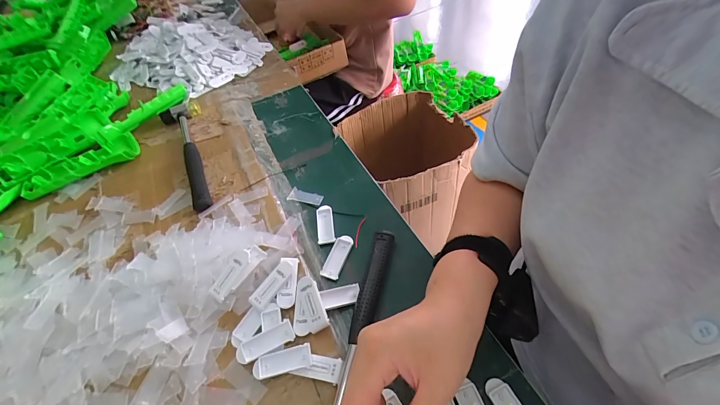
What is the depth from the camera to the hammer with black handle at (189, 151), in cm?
49.8
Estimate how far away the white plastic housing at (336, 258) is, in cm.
38.0
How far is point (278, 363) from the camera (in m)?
0.302
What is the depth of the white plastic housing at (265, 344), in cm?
31.7
